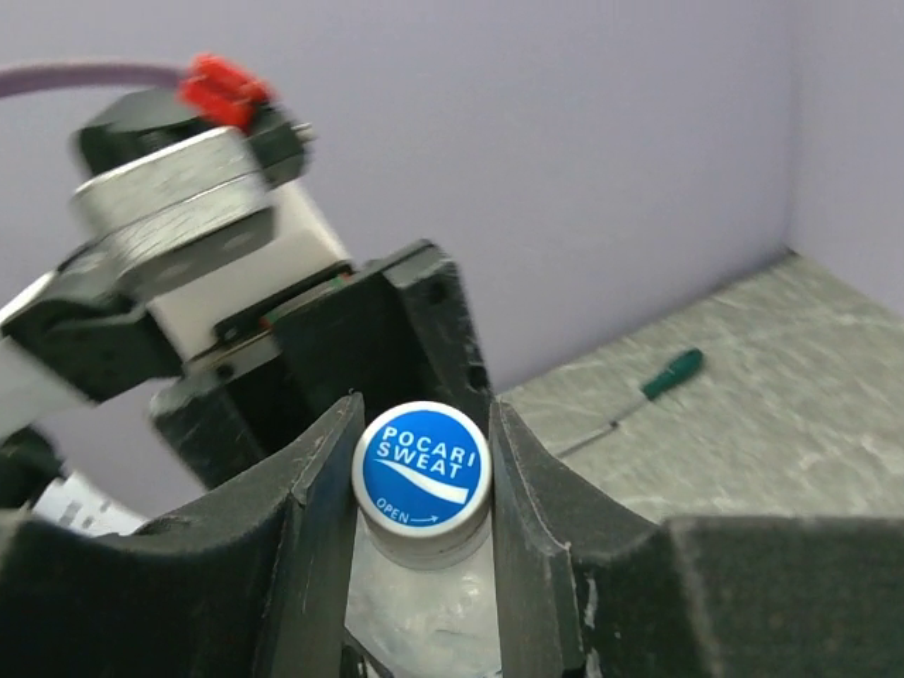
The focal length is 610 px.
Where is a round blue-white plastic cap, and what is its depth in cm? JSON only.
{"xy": [420, 462], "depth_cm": 12.3}
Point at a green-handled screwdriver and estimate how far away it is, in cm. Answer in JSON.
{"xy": [687, 363], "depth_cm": 73.6}
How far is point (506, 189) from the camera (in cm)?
70.6
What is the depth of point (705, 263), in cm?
83.9
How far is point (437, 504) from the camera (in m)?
0.119
